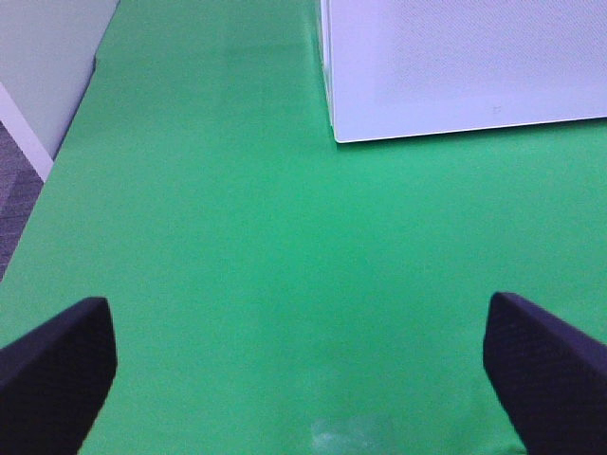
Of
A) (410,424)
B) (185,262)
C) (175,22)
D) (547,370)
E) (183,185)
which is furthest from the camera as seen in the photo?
(175,22)

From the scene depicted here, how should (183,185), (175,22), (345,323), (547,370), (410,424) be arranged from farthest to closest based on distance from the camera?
(175,22) → (183,185) → (345,323) → (410,424) → (547,370)

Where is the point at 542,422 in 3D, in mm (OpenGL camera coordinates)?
(50, -45, -98)

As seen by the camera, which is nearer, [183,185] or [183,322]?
[183,322]

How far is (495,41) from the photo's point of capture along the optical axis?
0.48 m

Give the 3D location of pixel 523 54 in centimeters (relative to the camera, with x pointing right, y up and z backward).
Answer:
(22.9, 15.8, -49.0)

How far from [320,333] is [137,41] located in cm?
64.0

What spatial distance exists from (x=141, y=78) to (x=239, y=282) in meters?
0.43

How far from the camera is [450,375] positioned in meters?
0.36

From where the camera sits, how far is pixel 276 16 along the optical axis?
2.703 ft

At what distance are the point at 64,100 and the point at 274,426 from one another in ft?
1.80

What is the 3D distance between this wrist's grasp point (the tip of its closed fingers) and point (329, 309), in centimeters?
29.8

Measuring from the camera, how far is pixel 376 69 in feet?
1.59

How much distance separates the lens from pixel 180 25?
2.741 feet

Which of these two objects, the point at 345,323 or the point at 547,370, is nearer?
the point at 547,370

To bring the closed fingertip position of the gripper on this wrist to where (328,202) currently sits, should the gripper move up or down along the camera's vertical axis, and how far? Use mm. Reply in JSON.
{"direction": "up", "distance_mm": 37}

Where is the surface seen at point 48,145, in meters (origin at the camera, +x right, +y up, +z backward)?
(-0.333, 0.081, -0.623)

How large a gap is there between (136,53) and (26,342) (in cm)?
77.2

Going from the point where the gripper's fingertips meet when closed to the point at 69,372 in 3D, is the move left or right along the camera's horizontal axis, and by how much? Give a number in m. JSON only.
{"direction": "left", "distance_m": 0.048}

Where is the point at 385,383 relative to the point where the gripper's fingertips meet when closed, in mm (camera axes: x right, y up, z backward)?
(64, -104, -241)

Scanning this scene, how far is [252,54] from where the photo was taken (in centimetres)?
74.1

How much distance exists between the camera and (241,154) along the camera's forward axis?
22.62 inches

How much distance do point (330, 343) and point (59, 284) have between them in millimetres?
272

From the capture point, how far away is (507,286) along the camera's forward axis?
1.351ft

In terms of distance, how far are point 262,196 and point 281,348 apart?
18.4 cm

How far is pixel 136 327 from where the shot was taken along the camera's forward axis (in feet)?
1.37
